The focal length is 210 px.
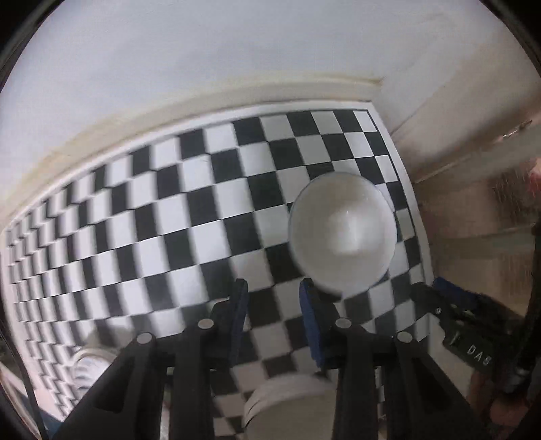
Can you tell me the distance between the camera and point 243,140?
10.77 inches

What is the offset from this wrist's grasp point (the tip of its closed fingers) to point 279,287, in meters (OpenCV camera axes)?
(0.009, 0.044, 0.121)

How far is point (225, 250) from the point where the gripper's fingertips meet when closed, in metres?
0.132

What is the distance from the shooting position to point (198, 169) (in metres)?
0.259

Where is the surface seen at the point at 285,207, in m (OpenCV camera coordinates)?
(0.016, -0.022, 0.268)

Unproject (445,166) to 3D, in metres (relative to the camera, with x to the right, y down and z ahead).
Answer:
(0.325, -0.110, 0.276)

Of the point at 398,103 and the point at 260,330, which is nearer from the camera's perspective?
the point at 260,330

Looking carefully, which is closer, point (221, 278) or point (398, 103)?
point (221, 278)

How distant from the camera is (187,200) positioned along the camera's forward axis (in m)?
0.251

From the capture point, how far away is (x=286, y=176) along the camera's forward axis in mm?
274

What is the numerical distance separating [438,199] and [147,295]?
20.83 inches

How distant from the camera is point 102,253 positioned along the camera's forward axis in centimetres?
22.1

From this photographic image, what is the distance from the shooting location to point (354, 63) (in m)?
0.244

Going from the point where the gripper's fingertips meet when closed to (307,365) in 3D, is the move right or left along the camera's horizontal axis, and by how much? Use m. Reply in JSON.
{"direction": "right", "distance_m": 0.049}

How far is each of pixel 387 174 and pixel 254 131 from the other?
0.745 ft

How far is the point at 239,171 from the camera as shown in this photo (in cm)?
26.6

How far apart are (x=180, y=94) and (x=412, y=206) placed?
1.369 ft

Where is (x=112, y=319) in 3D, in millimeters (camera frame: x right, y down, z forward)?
(-232, 137, 208)

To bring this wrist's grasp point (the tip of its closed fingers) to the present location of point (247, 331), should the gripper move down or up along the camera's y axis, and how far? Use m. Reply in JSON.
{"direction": "down", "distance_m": 0.101}

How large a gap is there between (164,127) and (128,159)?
0.239ft

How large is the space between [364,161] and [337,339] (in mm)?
297

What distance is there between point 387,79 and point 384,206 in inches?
10.79

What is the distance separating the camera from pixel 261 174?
27.0cm

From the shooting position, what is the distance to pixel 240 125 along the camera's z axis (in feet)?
0.908
